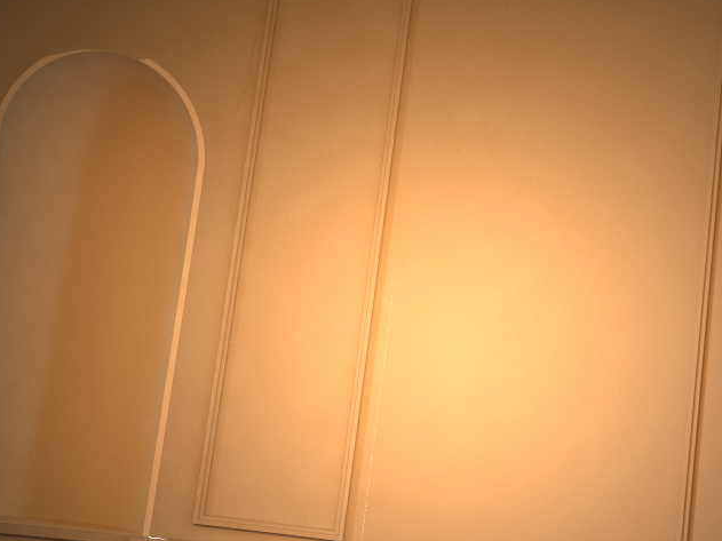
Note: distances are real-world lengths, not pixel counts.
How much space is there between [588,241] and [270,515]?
1.94 meters

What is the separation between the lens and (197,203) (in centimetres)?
500

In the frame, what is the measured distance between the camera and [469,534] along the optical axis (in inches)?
177

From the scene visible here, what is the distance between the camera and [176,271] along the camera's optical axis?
16.8 ft

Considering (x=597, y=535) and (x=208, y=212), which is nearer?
(x=597, y=535)

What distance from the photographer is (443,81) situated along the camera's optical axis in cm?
504

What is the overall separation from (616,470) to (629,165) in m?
1.38

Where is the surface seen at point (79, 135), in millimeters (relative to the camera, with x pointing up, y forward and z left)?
(677, 5367, 1423)

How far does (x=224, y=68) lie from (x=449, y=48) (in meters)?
1.10

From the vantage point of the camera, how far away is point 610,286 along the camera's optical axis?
4.48 metres

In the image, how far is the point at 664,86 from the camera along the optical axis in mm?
4583

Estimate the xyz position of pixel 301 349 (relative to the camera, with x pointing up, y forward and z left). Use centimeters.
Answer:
(-38, 486, 28)

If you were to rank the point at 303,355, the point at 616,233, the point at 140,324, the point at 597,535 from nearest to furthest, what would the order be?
the point at 597,535, the point at 616,233, the point at 303,355, the point at 140,324

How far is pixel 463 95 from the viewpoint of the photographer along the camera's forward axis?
4.99 m

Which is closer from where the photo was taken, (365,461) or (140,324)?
(365,461)

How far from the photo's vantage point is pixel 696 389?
13.6 feet

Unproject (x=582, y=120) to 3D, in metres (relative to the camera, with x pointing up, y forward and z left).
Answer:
(0.70, 4.74, -1.03)

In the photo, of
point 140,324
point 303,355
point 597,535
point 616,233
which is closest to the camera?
point 597,535

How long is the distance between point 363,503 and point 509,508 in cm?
69

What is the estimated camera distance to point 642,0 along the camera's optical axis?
475 centimetres

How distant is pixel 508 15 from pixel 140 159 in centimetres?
201

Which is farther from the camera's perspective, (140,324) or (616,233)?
(140,324)

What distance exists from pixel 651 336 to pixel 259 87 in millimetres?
2251
